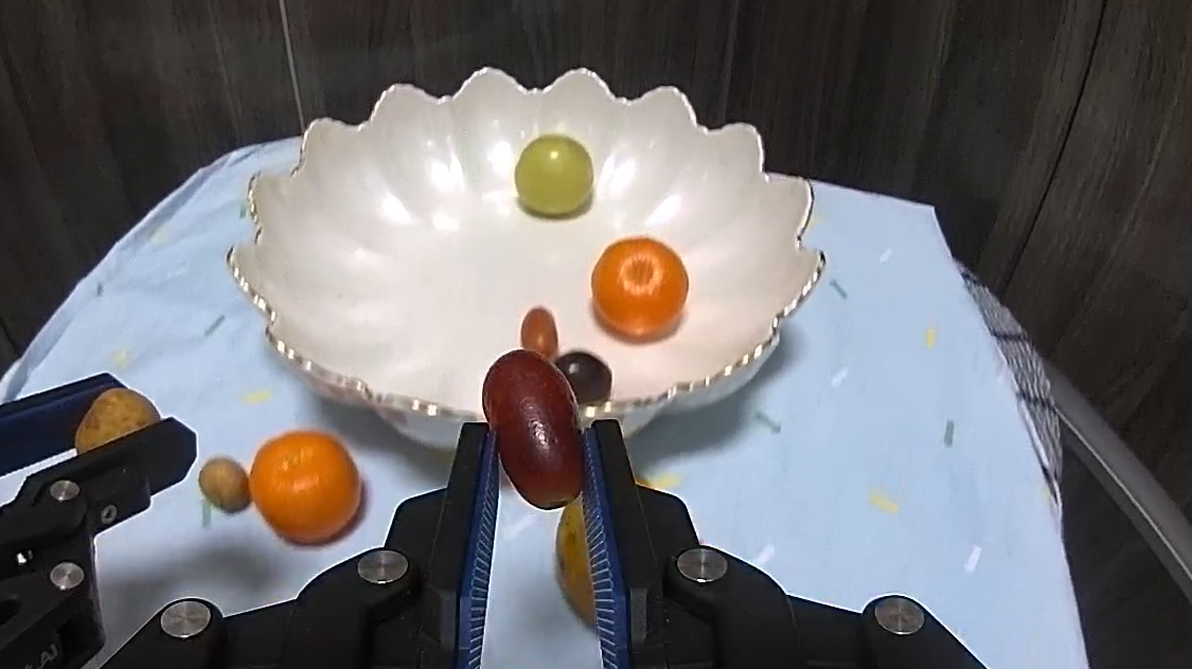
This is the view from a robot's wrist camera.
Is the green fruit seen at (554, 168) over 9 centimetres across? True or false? false
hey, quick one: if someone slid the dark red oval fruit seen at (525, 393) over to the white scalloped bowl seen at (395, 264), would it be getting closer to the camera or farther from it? farther
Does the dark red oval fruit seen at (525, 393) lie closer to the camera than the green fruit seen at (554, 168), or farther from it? closer
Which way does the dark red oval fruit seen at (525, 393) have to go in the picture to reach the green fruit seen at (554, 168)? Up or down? up
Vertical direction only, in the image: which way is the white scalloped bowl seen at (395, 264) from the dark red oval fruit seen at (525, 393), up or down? up
